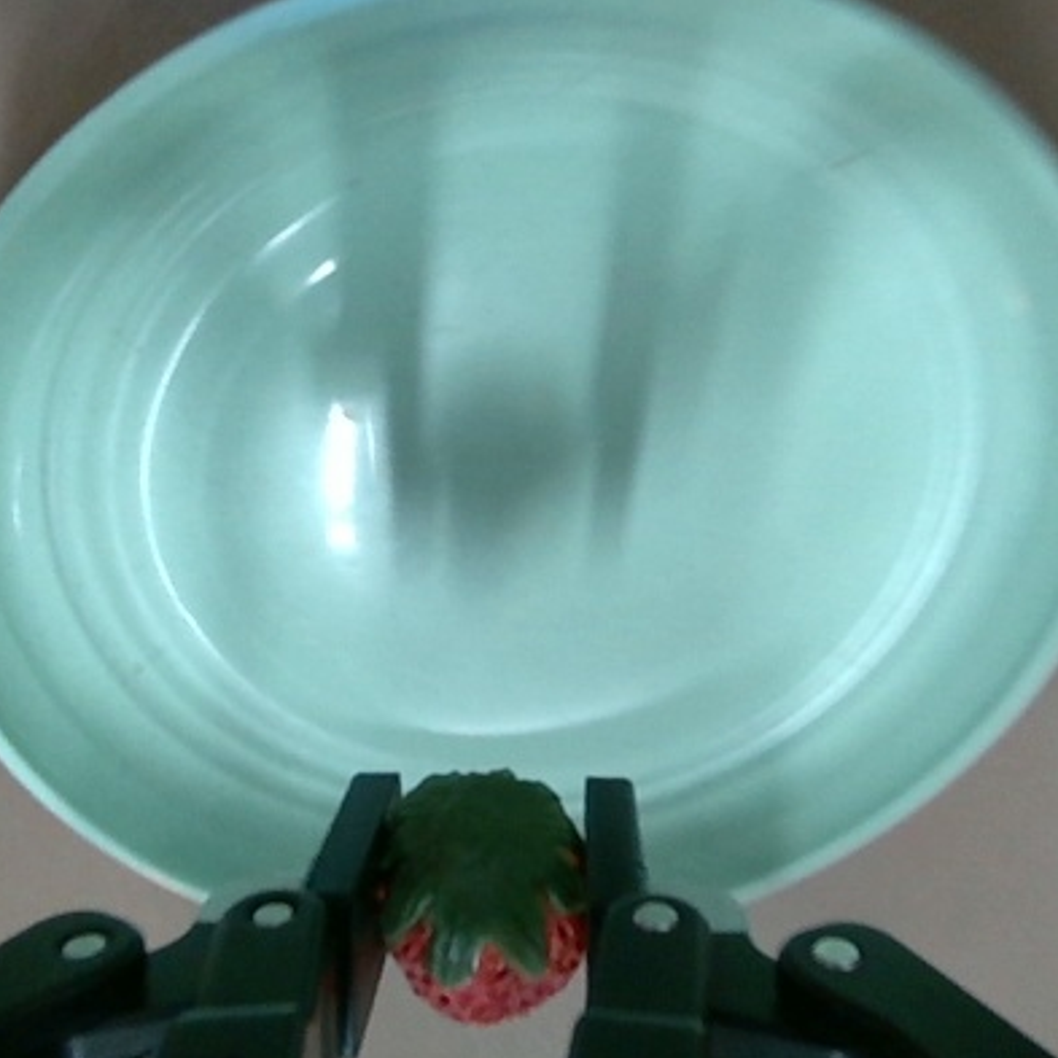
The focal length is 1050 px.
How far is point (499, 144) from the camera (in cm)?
15.4
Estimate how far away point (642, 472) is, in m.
0.193
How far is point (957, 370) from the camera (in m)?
0.183
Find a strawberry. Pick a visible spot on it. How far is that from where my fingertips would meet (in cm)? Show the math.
Where the fingertips would meet: pixel (489, 874), depth ~ 16.4 cm
Strawberry: pixel (485, 897), depth ~ 12.8 cm
Forward = object depth - fingertip depth = 12.8 - 16.4 = -3.6 cm
Right of the fingertips ~ 0.2 cm
Down from the fingertips ~ -1.1 cm
Straight-line distance = sqrt(forward**2 + right**2 + down**2) = sqrt((-3.6)**2 + 0.2**2 + (-1.1)**2) = 3.8 cm
